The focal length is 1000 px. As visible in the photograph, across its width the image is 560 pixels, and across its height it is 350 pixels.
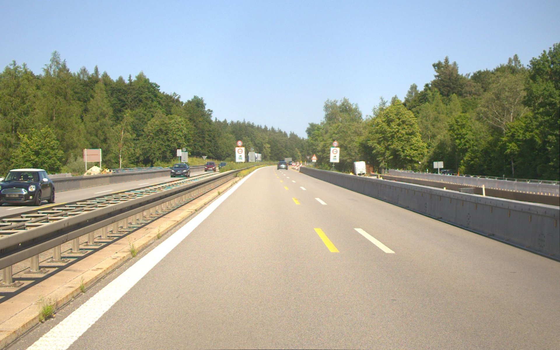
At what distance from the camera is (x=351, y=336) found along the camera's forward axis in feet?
27.8

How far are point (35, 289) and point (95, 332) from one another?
231 centimetres

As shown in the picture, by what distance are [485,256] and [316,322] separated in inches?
277

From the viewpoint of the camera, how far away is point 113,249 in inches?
597

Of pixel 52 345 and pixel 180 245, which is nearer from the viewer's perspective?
pixel 52 345

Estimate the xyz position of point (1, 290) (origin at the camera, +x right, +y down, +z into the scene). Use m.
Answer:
(-2.90, 1.24, 10.50)

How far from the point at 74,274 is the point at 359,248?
615cm

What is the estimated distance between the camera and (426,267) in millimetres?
13971

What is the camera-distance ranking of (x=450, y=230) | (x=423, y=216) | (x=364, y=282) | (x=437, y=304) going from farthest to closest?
1. (x=423, y=216)
2. (x=450, y=230)
3. (x=364, y=282)
4. (x=437, y=304)

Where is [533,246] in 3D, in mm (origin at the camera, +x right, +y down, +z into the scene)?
(4292, 1247, 16792)

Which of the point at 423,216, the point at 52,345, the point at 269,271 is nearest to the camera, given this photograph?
the point at 52,345

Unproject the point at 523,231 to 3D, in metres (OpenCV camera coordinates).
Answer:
(4.44, 1.08, 18.14)

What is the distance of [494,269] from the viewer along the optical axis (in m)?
14.0

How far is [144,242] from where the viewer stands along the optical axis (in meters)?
16.4

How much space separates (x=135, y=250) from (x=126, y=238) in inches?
89.5

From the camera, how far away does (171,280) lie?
39.7ft

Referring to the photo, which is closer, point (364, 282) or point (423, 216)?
point (364, 282)

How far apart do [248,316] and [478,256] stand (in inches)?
272

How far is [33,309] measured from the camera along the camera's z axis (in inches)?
360

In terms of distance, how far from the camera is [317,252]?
16.1 m

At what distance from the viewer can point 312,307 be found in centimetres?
1015

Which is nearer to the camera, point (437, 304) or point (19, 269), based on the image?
point (437, 304)

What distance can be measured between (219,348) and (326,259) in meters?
7.13
